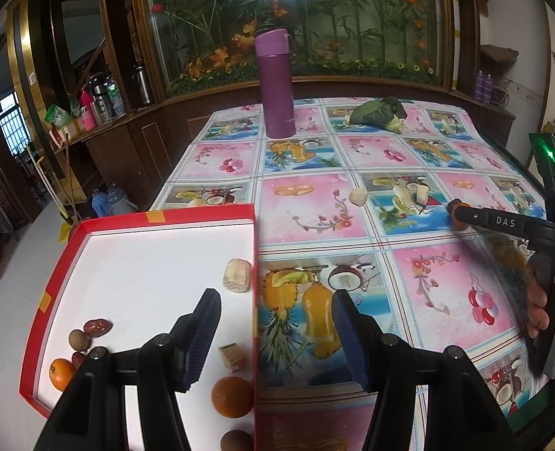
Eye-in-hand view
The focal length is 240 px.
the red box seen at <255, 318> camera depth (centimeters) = 16.2
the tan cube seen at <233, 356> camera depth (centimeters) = 14.9
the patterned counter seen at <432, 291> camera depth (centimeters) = 18.7
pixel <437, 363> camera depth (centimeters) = 6.1
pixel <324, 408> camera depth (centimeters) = 13.1
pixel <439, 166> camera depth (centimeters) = 34.1
